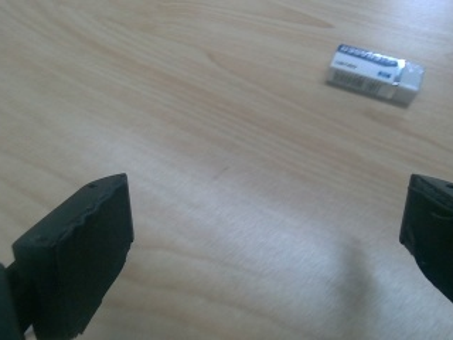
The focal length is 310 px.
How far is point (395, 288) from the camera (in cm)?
11.4
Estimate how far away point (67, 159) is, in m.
0.146
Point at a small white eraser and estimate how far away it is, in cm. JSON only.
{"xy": [381, 75], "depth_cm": 14.7}
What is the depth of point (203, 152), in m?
0.145
